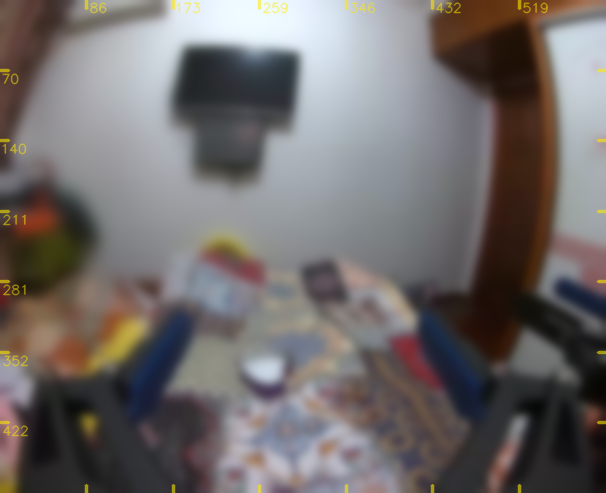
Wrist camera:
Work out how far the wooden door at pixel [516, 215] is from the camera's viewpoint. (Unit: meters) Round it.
1.6 m
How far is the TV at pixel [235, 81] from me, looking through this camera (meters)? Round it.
1.3 m
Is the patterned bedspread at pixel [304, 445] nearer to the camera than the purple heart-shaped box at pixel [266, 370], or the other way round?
The patterned bedspread
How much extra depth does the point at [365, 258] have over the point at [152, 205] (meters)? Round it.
0.4 m
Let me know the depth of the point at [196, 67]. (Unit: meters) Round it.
1.2 m
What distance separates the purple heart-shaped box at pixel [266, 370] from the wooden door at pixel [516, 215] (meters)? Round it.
2.1 m
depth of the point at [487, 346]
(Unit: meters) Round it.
1.5 m
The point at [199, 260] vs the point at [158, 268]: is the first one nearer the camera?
Yes
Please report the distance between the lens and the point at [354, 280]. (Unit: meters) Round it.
1.0 m
